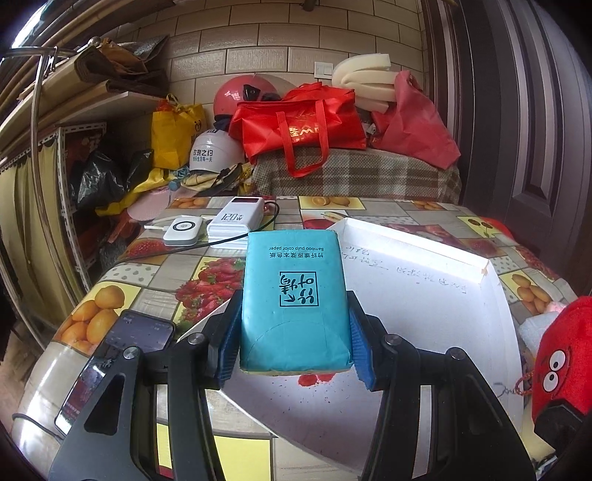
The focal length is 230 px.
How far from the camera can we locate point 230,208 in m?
0.391

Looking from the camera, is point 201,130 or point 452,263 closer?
point 452,263

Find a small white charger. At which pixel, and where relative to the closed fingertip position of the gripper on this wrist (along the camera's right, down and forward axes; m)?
(183, 229), offset (-0.185, -0.055, 0.225)

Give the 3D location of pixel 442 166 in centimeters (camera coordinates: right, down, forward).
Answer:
(48.8, -24.7, 59.8)

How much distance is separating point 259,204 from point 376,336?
370 millimetres

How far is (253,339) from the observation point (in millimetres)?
88

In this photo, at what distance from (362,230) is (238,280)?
19.5 centimetres

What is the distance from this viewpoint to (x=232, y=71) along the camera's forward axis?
0.770 meters

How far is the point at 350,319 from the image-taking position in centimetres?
9.4

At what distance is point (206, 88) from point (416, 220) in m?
0.975

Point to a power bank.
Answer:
[237, 220]

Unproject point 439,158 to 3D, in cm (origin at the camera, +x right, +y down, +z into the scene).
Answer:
(47.2, -27.0, 59.2)

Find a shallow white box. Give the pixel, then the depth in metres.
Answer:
(425, 292), 0.248 metres

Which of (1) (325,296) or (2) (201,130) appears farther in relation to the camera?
(2) (201,130)

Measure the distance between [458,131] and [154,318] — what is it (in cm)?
104.5

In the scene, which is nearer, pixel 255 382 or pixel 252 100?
pixel 255 382

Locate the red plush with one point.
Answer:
(562, 355)

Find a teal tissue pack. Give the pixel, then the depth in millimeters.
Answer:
[293,296], 99 millimeters

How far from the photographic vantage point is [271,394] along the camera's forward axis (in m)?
0.140

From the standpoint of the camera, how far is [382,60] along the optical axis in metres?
0.538

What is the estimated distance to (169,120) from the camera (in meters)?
0.609

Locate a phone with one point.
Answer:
(137, 332)

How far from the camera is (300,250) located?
11.3cm
